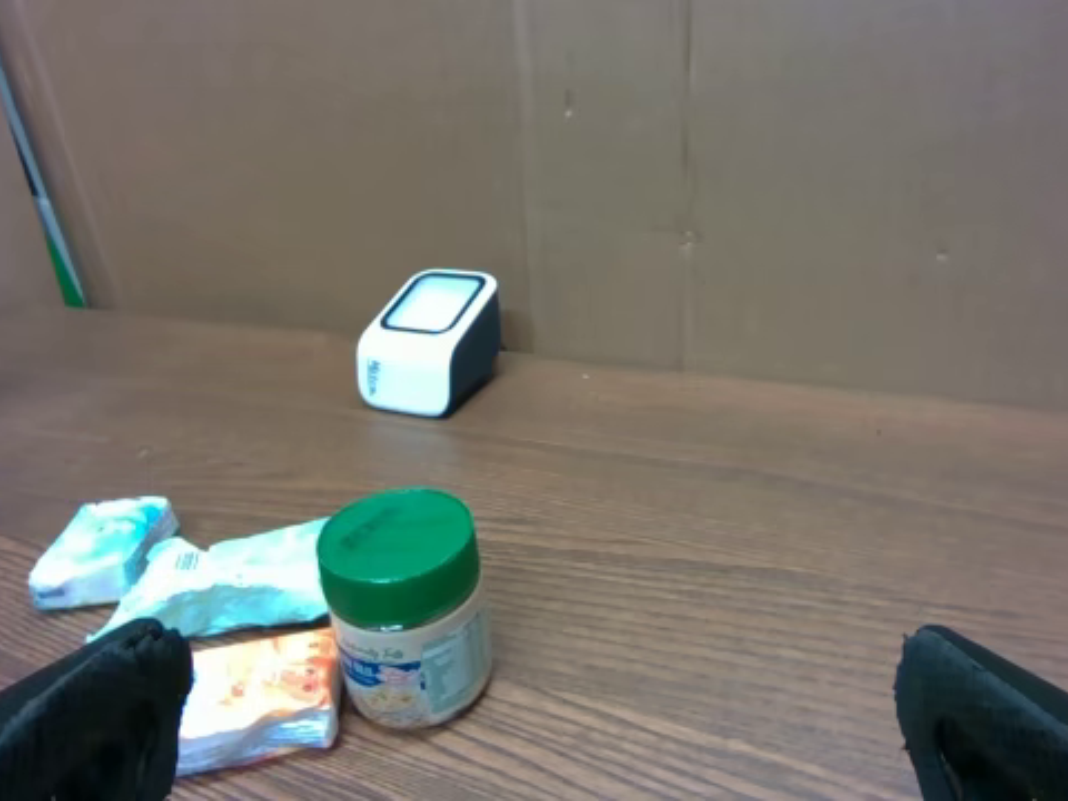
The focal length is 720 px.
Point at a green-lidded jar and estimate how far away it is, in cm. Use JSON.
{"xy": [397, 546], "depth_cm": 29.3}
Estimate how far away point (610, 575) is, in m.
0.399
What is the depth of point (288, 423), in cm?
59.0
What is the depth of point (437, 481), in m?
0.497
